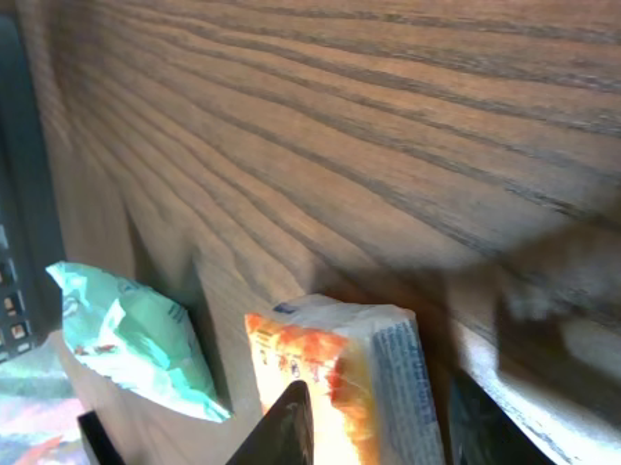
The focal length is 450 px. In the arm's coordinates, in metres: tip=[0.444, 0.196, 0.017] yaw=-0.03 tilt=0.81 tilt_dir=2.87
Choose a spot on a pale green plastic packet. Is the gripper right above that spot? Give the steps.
Pale green plastic packet: pixel (127, 332)
Going straight down, the gripper lands at: (398, 392)
Offset right in the picture ≈ -0.151 m
Offset up in the picture ≈ -0.032 m (as if seen from straight overhead; perspective puts the point's pixel above the landing spot)
Picture right, in the arm's axes = (cos(yaw), sin(yaw)) = (cos(-0.03), sin(-0.03)) = (1.000, -0.030)
Picture up, in the arm's axes = (-sin(yaw), cos(yaw)) = (0.030, 1.000)
Move = offset right × picture right + offset up × picture up = -0.151 × (1.000, -0.030) + (-0.032) × (0.030, 1.000) = (-0.152, -0.027) m
Target = tip + move = (0.444, 0.196) + (-0.152, -0.027) = (0.292, 0.169) m
Distance to move = √((-0.152)² + (-0.027)²) = 0.154 m
Lined up (within 0.02 m)? 0.154 ≥ 0.02, so no
